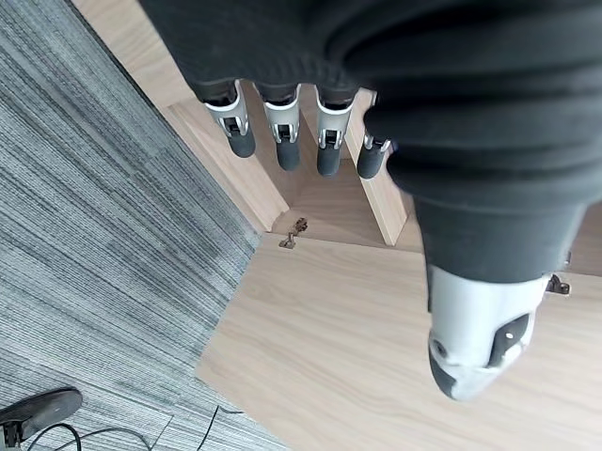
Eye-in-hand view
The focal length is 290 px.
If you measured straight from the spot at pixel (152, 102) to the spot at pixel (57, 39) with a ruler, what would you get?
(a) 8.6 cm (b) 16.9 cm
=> b
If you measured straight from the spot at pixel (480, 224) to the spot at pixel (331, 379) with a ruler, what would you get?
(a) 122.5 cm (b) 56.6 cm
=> b
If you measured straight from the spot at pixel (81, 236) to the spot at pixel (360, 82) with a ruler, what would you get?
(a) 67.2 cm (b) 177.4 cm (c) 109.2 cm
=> a
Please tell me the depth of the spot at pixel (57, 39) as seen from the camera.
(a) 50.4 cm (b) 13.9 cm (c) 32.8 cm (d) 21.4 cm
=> a
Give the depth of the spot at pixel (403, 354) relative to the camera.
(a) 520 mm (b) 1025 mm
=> a
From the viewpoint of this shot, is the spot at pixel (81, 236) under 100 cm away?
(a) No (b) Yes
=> b
